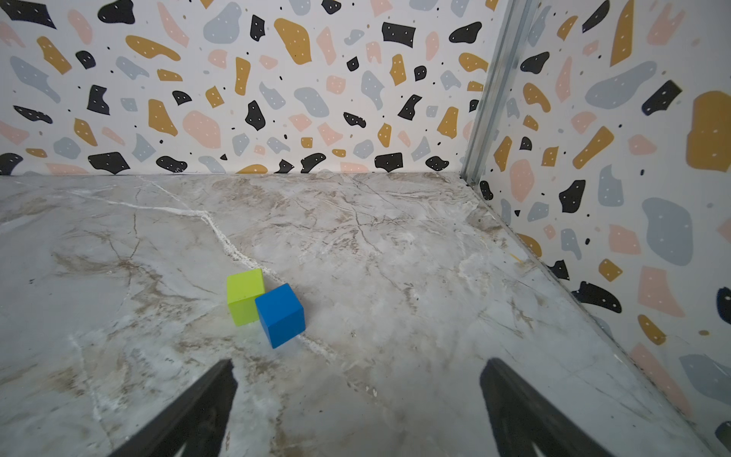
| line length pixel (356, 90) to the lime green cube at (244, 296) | 357 mm |
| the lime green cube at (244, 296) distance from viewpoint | 211 mm |
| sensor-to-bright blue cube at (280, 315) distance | 199 mm |
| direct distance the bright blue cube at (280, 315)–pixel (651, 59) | 410 mm |
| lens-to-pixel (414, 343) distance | 218 mm |
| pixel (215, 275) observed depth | 266 mm |
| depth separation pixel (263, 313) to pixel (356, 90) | 232 mm |
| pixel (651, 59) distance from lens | 250 mm |
